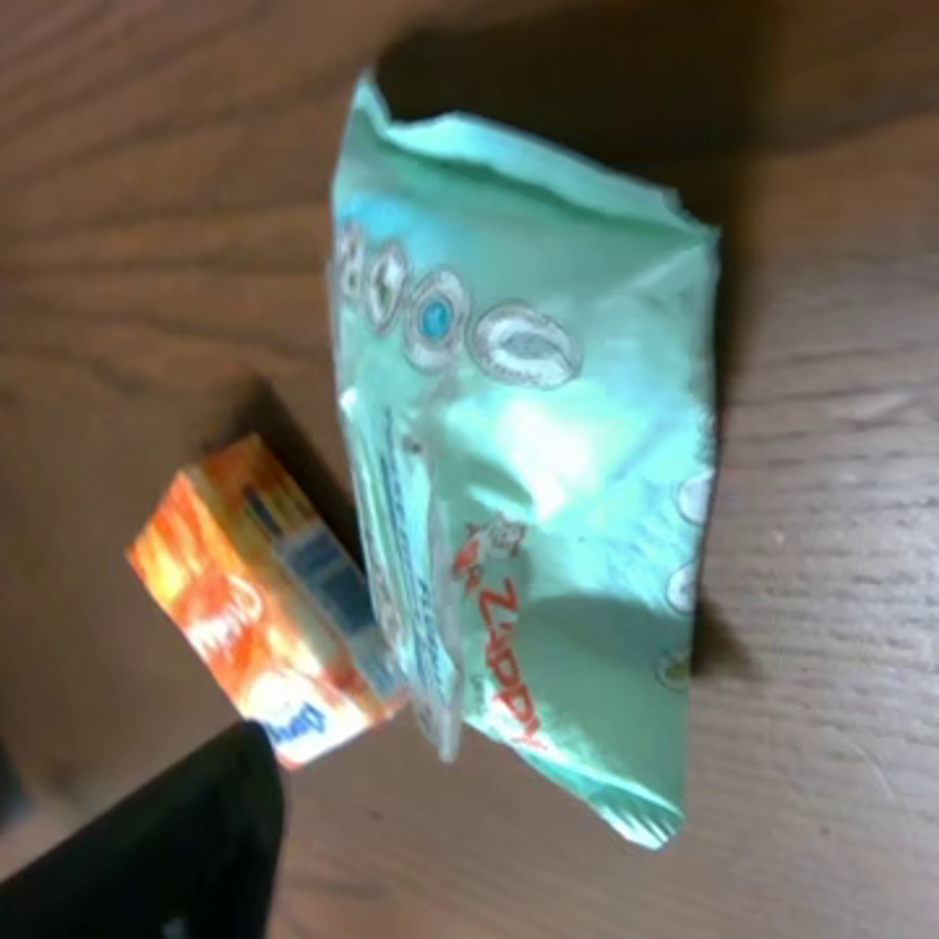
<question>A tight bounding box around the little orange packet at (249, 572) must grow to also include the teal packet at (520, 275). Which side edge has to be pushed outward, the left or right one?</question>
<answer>right</answer>
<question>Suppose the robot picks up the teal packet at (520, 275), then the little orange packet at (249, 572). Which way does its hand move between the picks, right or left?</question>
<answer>left</answer>
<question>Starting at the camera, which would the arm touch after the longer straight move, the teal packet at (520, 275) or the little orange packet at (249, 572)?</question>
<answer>the little orange packet</answer>
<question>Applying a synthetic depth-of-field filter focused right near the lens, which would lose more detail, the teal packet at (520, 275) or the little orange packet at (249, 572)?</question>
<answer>the little orange packet</answer>
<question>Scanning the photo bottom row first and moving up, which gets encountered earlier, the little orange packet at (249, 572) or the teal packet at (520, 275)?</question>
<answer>the little orange packet</answer>
